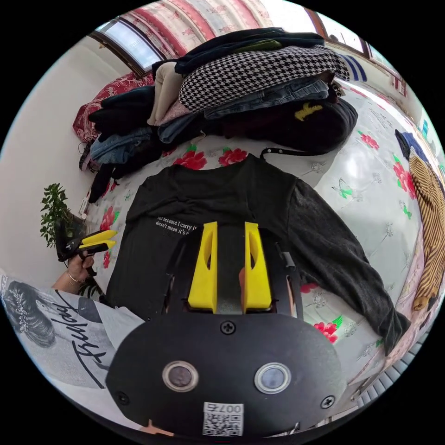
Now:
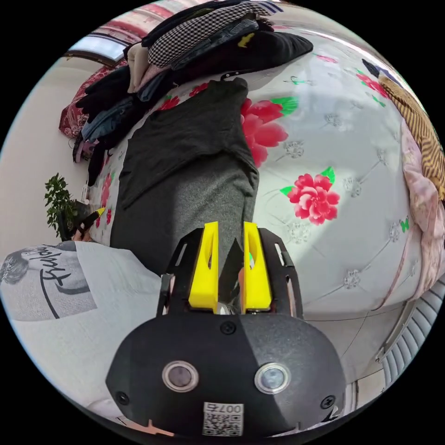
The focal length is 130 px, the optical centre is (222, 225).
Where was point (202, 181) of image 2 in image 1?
[227, 304]
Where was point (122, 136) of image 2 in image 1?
[133, 171]
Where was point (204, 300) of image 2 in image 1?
on the gripper
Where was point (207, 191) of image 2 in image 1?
hidden
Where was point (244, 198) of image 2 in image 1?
hidden
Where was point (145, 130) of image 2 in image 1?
[161, 186]
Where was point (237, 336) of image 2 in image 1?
on the gripper
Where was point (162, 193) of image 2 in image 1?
hidden
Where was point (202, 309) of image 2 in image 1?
on the gripper
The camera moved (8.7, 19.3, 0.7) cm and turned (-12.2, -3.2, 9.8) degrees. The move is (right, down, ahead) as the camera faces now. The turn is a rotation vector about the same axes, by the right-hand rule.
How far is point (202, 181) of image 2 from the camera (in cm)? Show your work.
In image 1: (227, 304)
Lens distortion: too large to triangulate
Depth ≈ 25.6 cm
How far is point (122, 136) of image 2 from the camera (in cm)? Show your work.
In image 1: (133, 171)
Lens distortion: too large to triangulate
Depth ≈ 51.6 cm
